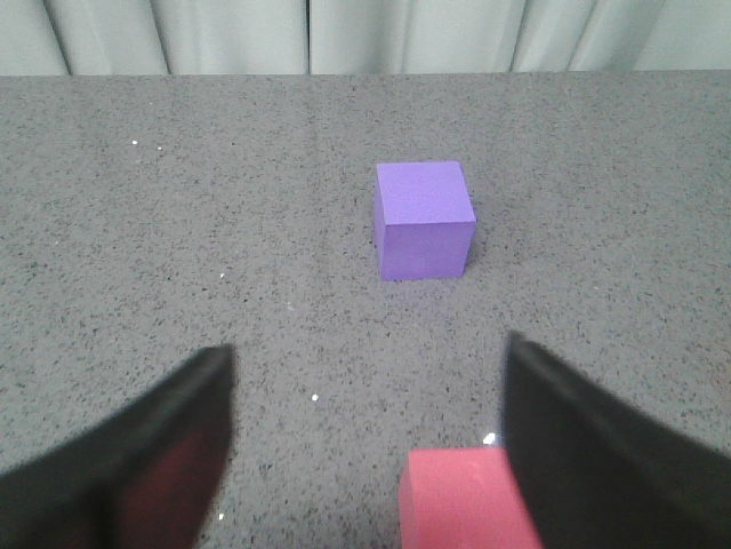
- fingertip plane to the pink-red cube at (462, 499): 10 centimeters
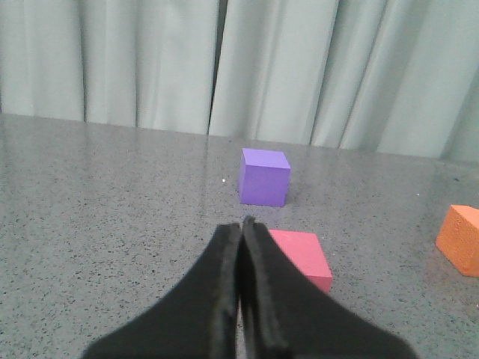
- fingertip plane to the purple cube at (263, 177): 36 centimeters
